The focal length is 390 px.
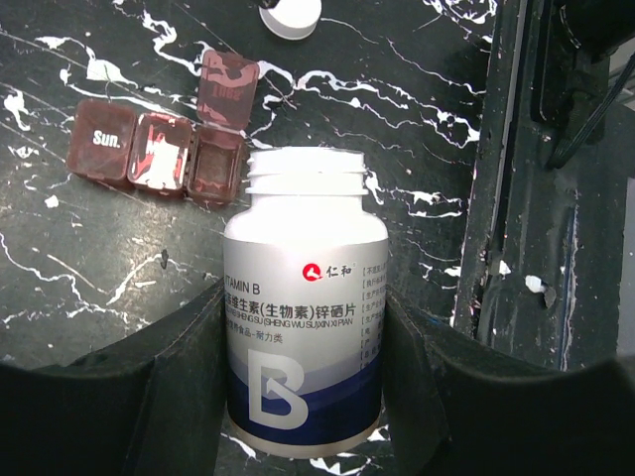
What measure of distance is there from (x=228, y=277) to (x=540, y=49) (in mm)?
345

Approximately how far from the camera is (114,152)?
0.196m

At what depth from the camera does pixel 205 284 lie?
22.4cm

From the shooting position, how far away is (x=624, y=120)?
34.2 cm

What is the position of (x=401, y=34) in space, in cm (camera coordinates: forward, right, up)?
(28.3, 6.7, 15.2)

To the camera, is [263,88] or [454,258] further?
[454,258]

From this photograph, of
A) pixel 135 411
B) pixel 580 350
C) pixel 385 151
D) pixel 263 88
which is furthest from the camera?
pixel 580 350

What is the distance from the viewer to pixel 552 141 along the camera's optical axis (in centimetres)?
31.9

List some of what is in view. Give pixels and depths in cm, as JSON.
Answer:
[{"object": "lid", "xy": [226, 89], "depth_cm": 19.9}, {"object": "brown pill box", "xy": [159, 149], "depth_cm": 20.2}, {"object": "white vitamin bottle", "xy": [306, 297], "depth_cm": 9.9}]

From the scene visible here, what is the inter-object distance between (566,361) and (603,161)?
0.174m

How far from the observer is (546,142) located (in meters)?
0.316

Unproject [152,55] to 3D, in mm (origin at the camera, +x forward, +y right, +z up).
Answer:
(230, -94, 111)

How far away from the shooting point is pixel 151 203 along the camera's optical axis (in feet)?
0.722

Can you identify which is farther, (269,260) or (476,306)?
(476,306)

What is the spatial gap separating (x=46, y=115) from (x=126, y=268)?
94 millimetres

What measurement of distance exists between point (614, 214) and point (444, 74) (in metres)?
0.190

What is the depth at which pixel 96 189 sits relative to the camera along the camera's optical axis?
21.3 cm

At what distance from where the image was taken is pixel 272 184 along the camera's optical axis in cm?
10.5
